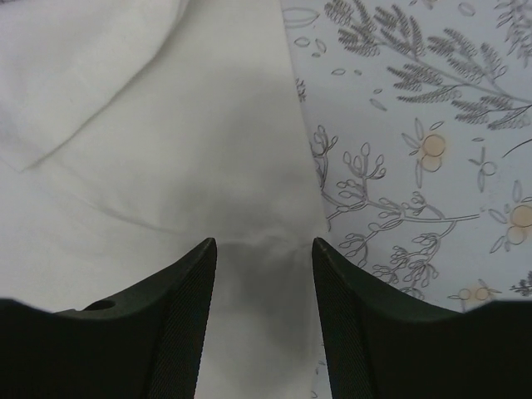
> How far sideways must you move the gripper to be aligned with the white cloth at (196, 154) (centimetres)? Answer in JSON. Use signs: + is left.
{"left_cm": 3.2}
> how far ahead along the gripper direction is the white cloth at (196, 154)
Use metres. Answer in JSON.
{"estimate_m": 0.037}
